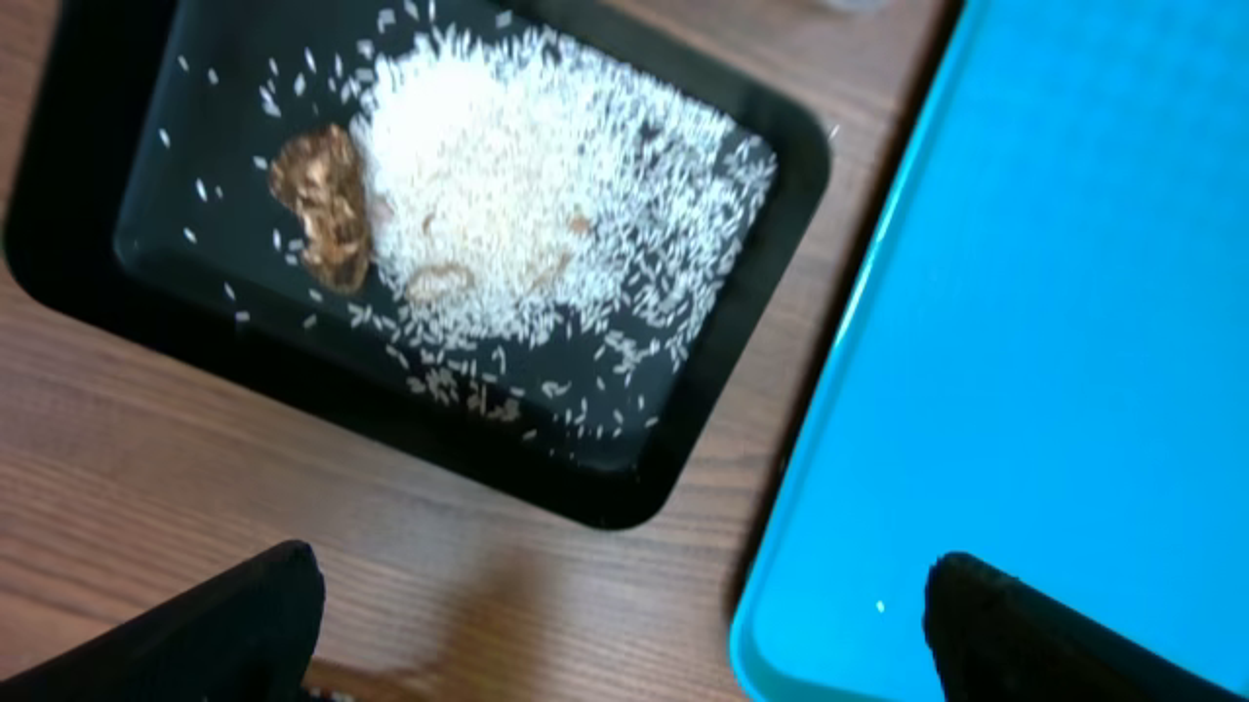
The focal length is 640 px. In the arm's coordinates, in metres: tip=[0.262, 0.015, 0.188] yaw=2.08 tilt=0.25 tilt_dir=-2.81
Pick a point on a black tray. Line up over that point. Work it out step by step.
Black tray: pixel (102, 266)
Spot straight below the gripper: (606, 339)
Offset right in the image ≈ -0.212 m
Offset up in the image ≈ 0.032 m
Image right, in the arm's axes = (cos(yaw), sin(yaw)) = (cos(2.08), sin(2.08)) = (-0.487, 0.873)
Image up, in the arm's axes = (-sin(yaw), cos(yaw)) = (-0.873, -0.487)
Move = offset right × image right + offset up × image up = -0.212 × (-0.487, 0.873) + 0.032 × (-0.873, -0.487) = (0.075, -0.201) m
Target = tip + move = (0.262, 0.015) + (0.075, -0.201) = (0.337, -0.186) m
Length of the move = √(0.075² + (-0.201)²) = 0.215 m
Lined up before moving (within 0.02 m)? 0.215 ≥ 0.02, so no
